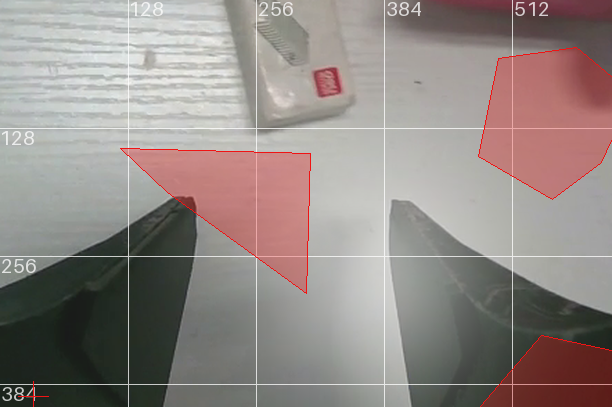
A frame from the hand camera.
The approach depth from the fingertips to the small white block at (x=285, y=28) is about five centimetres.
